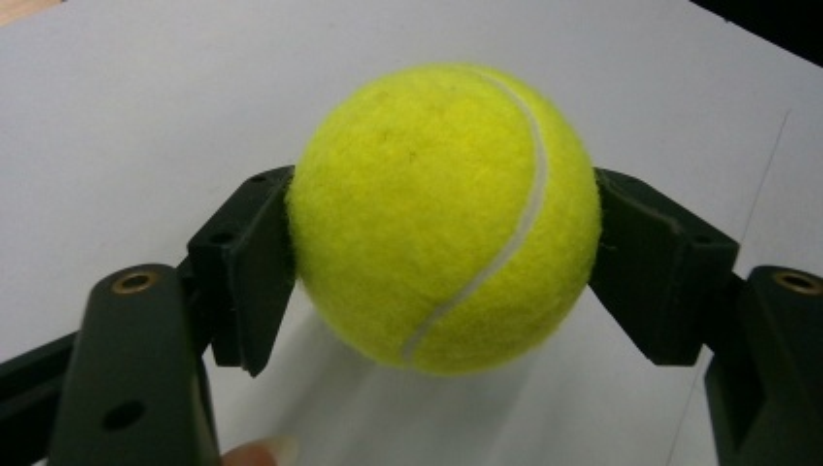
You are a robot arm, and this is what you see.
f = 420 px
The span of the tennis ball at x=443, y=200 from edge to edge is 6.5 cm.
